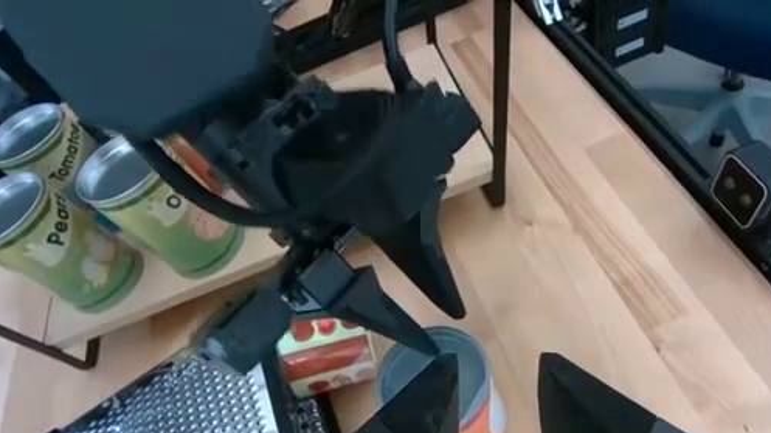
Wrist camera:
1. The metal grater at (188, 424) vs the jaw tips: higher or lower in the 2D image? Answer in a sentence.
In the 2D image, the metal grater at (188, 424) appears lower than the jaw tips.
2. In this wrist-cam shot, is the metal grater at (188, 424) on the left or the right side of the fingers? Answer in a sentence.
With the gripper as reference, the metal grater at (188, 424) sits to the left.
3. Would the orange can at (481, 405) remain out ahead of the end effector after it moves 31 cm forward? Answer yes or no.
no
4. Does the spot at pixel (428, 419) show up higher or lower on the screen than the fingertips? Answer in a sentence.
In the picture, the spot at pixel (428, 419) appears lower than the fingertips.
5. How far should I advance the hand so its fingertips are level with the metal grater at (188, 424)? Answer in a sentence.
Depth-wise, along the approach, the metal grater at (188, 424) lies in front of the fingers by 0.168 m.
